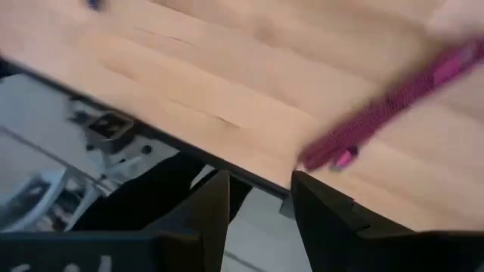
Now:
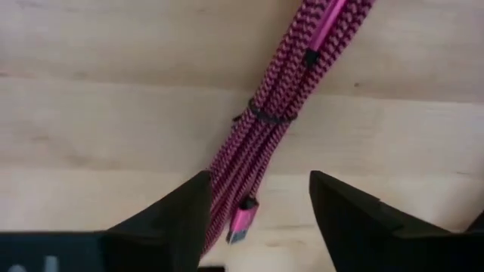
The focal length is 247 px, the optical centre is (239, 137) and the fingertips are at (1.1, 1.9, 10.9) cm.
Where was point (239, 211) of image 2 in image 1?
[345, 153]
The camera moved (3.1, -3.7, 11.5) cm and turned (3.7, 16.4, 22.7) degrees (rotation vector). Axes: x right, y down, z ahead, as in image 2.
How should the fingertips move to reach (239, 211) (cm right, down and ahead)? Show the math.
Same point in image 1: (345, 153)
Lens distortion: small
Corrected for the turn = (345, 153) rotated by (-3.7, -16.4, -22.7) degrees = (271, 141)
Shift in y = 141 - 211 = -70 px
Pixels from centre = 141 - 137 = 4 px
Depth = (focal length · move down - pixels from centre · move ahead) / shift = (247 · (-3.7) - 4 · 11.5) / (-70) = (-913.9 - 46) / (-70) = -959.9 / (-70) = 13.7 cm
Right of the camera = (x - centre x) · depth / focal length = (239 - 239) · 13.7 / 247 = 0.0 cm
Down from the camera = (y - centre y) · depth / focal length = (211 - 137) · 13.7 / 247 = 4.1 cm
Offset = (right, down, depth) - fingertips = (0.0, 4.1, 13.7) - (1.1, 1.9, 10.9) = (-1.1, 2.2, 2.8) cm
If I closed now, would that point be between the fingertips? no
